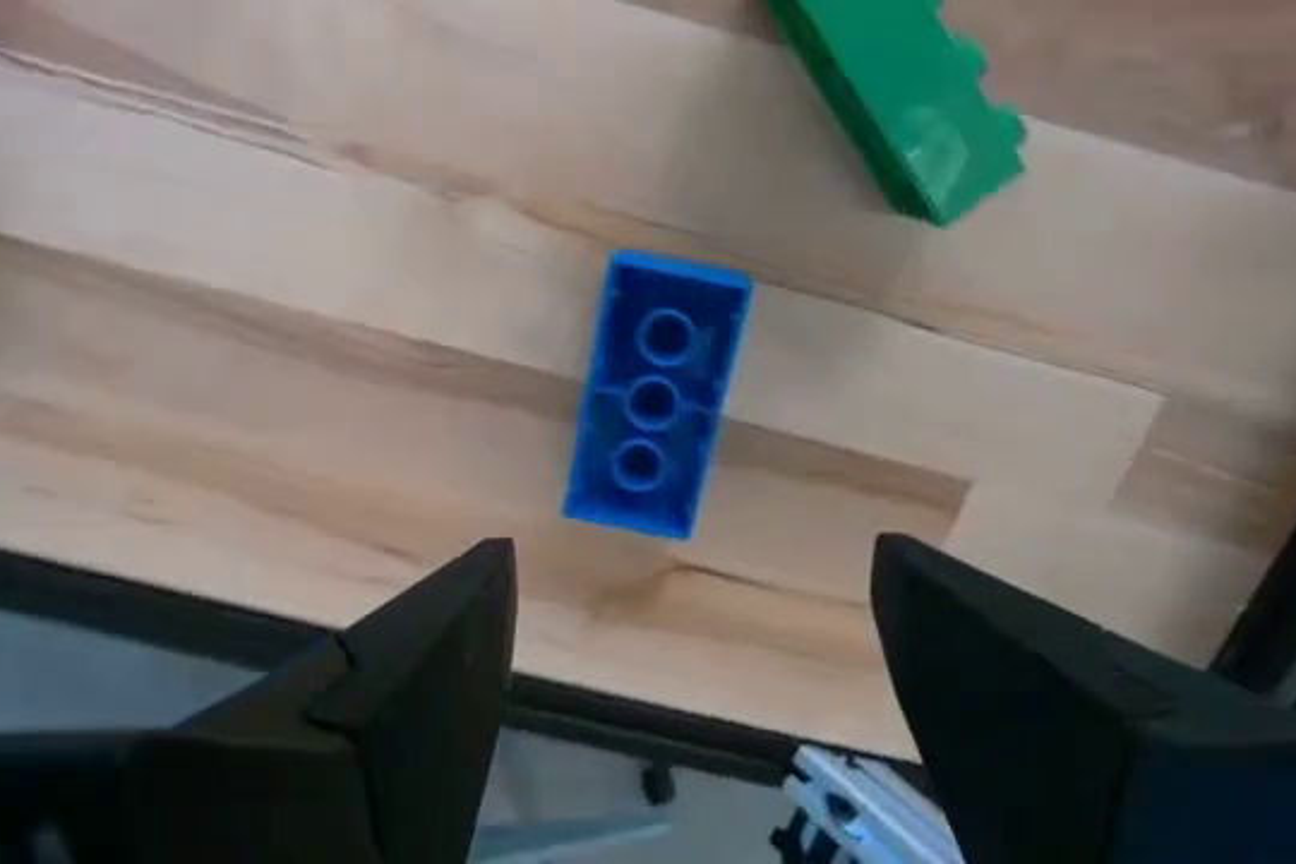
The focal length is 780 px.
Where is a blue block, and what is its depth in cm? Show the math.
Pixel: (675, 301)
Opposite edges: (629, 527), (683, 261)
Apparent size = √((683 − 629)² + (527 − 261)²) = 271 px
True size ≈ 6.4 cm
Distance from the camera = focal length × true size / apparent size = 780 × 6.4 / 271 = 18.4 cm
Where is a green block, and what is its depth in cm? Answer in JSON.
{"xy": [894, 70], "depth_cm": 14.9}
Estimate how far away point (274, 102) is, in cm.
18.0
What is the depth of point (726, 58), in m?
0.172
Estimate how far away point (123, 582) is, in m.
0.230
